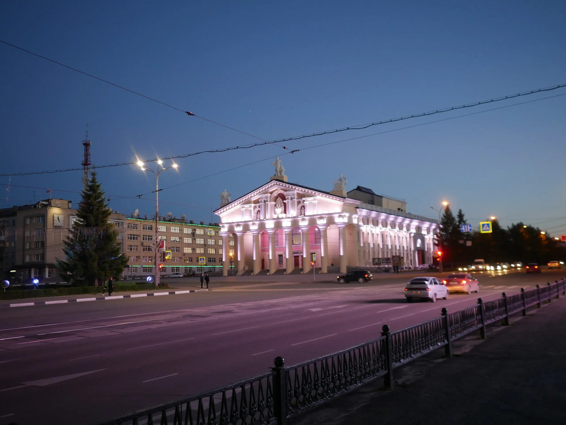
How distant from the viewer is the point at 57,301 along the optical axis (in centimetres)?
3247

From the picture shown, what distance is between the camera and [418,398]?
281 inches

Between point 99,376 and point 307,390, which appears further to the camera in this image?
point 99,376

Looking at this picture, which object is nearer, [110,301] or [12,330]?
[12,330]

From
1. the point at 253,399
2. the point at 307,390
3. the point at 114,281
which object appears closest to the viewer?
the point at 253,399

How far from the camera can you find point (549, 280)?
43188mm

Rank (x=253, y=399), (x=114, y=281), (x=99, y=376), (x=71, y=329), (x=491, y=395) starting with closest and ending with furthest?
(x=253, y=399) → (x=491, y=395) → (x=99, y=376) → (x=71, y=329) → (x=114, y=281)

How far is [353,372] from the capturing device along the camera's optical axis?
6965 mm

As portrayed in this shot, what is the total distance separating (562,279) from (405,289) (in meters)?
11.8

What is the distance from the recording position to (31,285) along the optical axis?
177ft

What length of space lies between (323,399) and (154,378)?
4.02 m

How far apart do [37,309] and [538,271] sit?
56951mm

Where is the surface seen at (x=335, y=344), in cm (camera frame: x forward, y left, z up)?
(1185, -133, -334)

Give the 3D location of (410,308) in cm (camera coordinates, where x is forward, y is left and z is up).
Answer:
(2170, -588, -444)

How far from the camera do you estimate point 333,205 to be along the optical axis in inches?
3068

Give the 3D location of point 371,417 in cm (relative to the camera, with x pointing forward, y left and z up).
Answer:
(634, -120, -277)

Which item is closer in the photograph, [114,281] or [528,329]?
[528,329]

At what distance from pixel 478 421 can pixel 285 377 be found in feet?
8.96

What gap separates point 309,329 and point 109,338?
20.7 ft

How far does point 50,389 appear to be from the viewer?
27.0ft

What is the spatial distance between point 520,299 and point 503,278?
36765mm

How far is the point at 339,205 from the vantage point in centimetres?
7738

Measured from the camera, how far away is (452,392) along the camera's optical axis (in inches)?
293
